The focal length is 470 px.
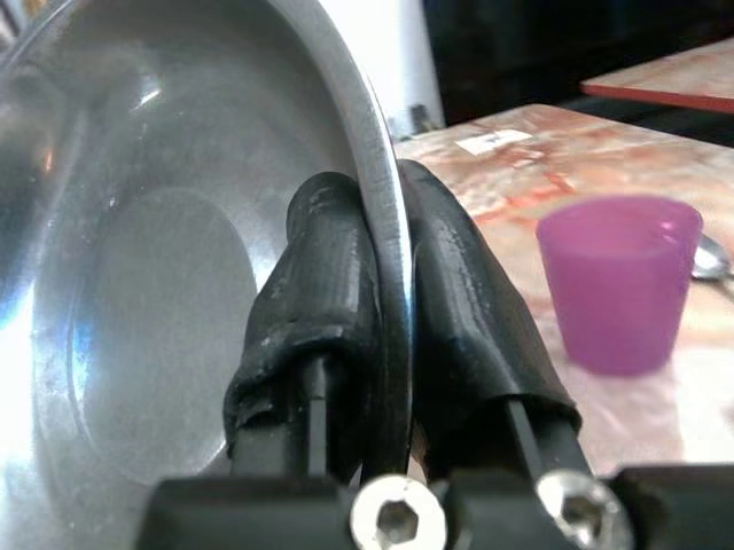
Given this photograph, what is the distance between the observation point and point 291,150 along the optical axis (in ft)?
0.39

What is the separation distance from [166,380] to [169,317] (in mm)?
18

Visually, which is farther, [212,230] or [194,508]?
[212,230]

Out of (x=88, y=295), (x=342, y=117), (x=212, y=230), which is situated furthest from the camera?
(x=88, y=295)

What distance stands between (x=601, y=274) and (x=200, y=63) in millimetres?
202

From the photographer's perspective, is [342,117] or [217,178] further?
[217,178]

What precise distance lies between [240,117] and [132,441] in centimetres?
10.2

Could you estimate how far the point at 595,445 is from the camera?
0.21m

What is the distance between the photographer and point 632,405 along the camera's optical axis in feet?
0.74

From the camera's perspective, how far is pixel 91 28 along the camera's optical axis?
145mm

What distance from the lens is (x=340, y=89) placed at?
2.86 inches

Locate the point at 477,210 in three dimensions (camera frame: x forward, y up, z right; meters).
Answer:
(0.509, 0.066, 0.127)

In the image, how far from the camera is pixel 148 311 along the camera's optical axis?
0.479ft

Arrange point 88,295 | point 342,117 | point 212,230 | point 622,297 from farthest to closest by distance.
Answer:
point 622,297
point 88,295
point 212,230
point 342,117

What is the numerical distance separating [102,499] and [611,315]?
0.23 meters

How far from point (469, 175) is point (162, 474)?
0.57 metres

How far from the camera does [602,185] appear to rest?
0.48m

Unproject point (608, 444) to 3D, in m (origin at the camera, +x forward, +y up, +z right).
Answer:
(0.211, -0.079, 0.113)

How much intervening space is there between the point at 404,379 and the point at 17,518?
14.9 centimetres

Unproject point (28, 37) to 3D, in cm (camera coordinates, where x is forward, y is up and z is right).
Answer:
(15.0, 7.5, -10.6)

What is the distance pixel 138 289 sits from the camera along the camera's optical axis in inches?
5.92

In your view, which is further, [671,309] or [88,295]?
[671,309]

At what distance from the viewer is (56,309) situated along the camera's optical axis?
0.17m
